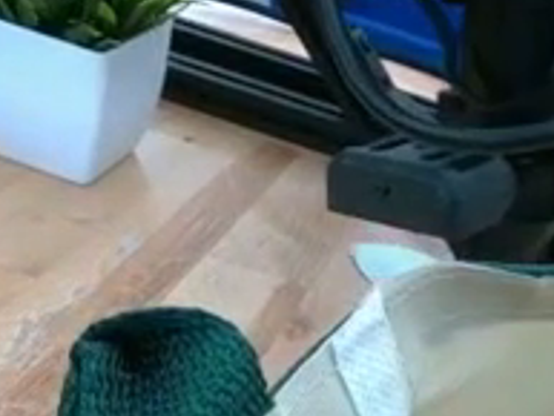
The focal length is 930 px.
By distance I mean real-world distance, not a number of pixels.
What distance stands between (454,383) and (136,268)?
0.784 feet

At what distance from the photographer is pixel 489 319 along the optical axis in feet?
0.54

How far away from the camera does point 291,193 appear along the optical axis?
0.47 meters

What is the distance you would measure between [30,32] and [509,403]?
0.29 meters

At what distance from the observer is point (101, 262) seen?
1.276 ft

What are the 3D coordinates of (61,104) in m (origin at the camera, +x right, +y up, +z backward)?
(-0.090, 0.042, -0.416)

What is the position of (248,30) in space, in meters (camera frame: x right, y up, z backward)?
(-0.016, 0.112, -0.620)

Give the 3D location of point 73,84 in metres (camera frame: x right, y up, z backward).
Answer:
(-0.083, 0.050, -0.408)

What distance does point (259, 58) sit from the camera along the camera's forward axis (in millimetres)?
558

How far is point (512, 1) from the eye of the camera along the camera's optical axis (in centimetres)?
31.1

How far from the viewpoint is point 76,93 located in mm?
411

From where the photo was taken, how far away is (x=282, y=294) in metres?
0.39

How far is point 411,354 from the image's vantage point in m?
0.15

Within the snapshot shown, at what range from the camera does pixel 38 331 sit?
0.34 m

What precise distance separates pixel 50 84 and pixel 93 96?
19 millimetres
